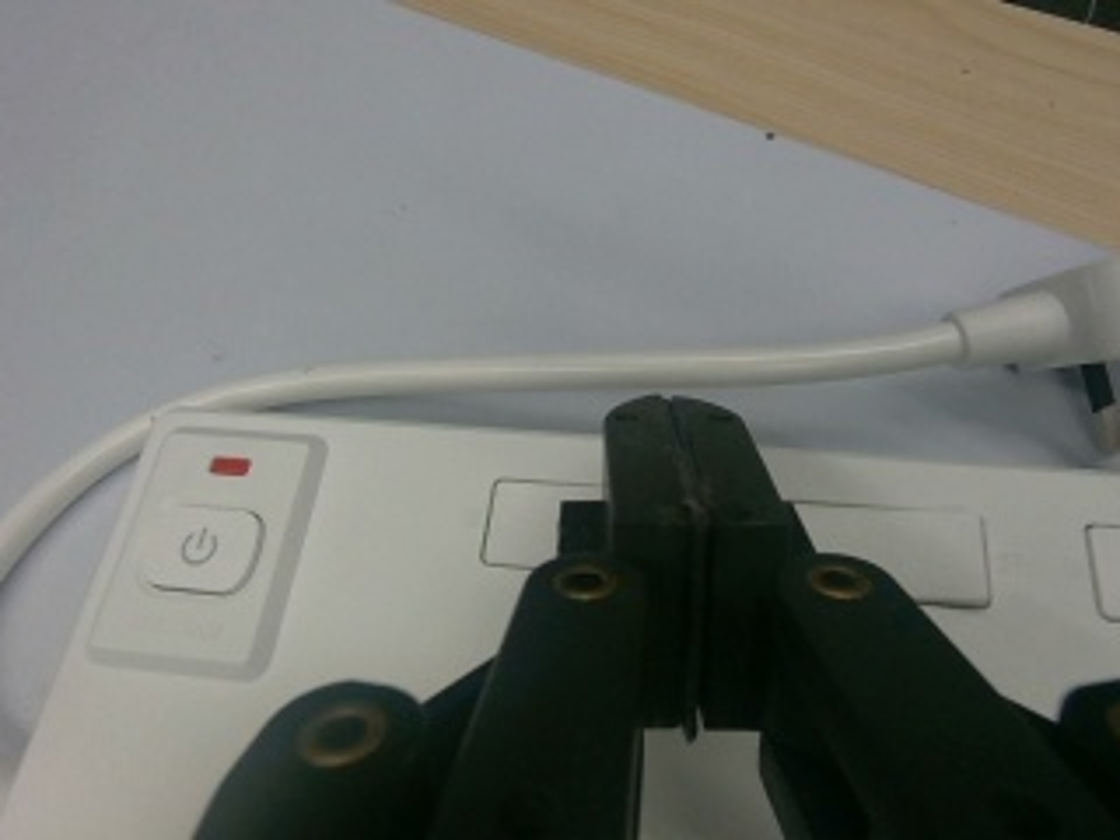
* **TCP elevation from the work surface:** 3.2 centimetres.
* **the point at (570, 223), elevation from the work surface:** 0.0 centimetres.
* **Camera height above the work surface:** 13.6 centimetres.
